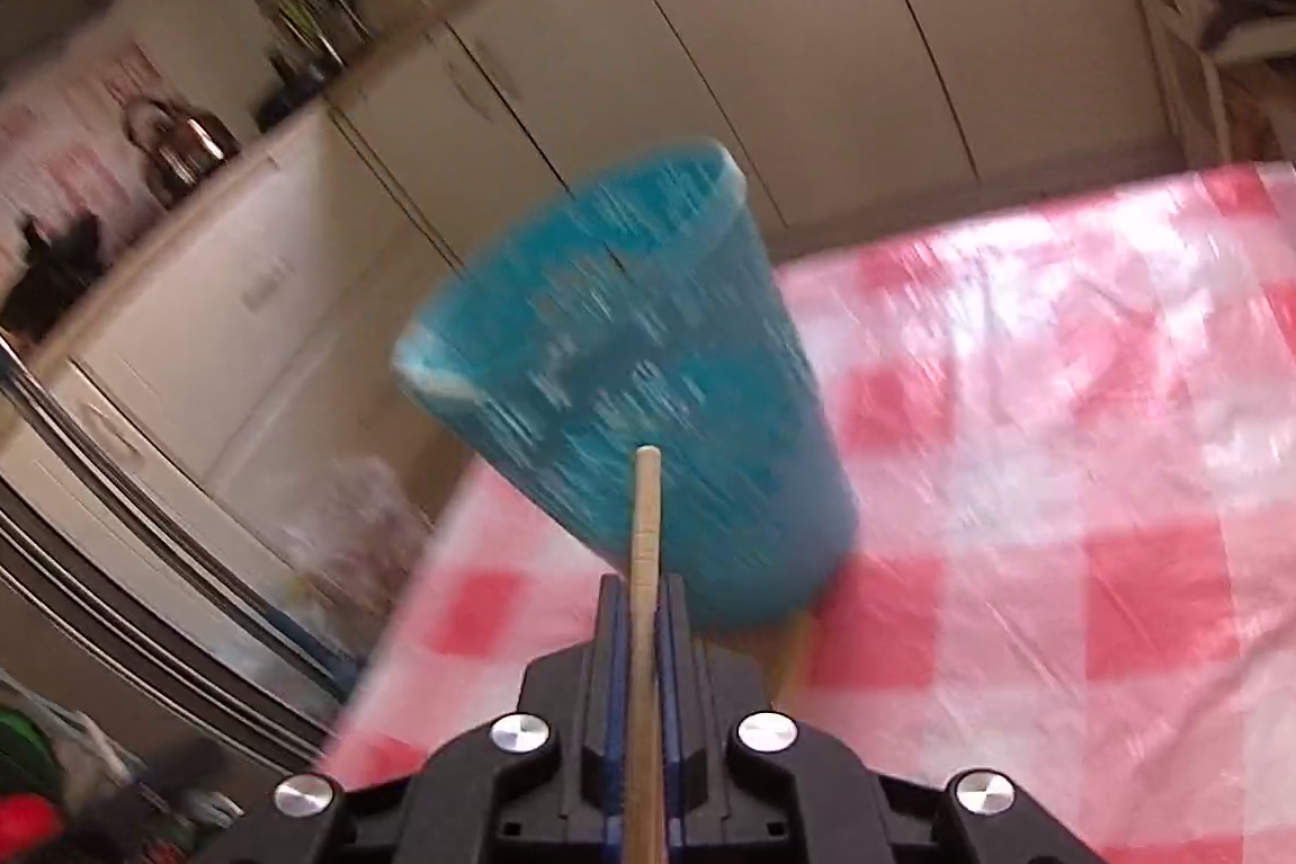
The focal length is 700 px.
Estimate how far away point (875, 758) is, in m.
0.209
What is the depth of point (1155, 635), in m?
0.175
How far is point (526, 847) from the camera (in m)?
0.065
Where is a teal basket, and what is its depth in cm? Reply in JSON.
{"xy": [628, 318], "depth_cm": 18.1}
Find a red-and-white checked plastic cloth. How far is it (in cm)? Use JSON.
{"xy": [1160, 567], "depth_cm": 18.9}
